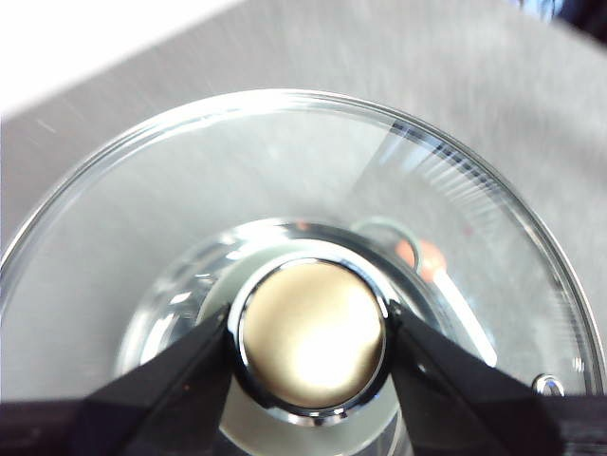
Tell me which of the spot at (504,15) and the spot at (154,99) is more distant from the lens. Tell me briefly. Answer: The spot at (504,15) is further away.
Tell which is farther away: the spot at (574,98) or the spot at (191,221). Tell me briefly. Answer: The spot at (574,98) lies farther out.
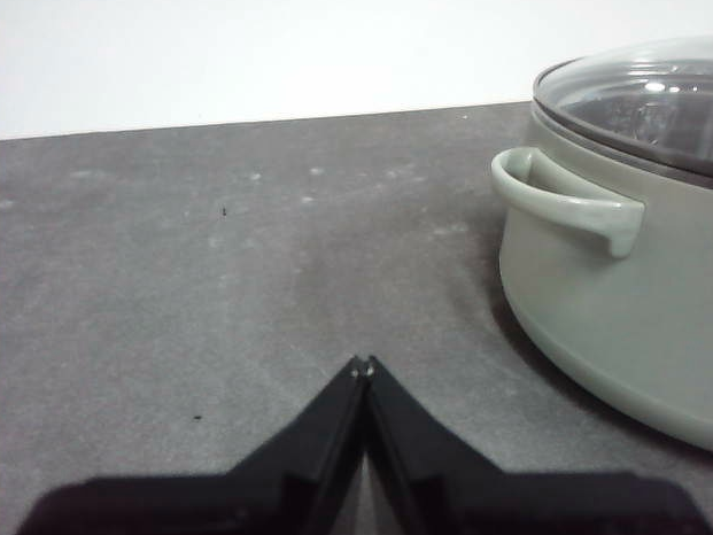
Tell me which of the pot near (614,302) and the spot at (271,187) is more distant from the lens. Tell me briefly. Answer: The spot at (271,187) is further away.
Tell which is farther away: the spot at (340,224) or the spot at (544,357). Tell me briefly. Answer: The spot at (340,224) lies farther out.
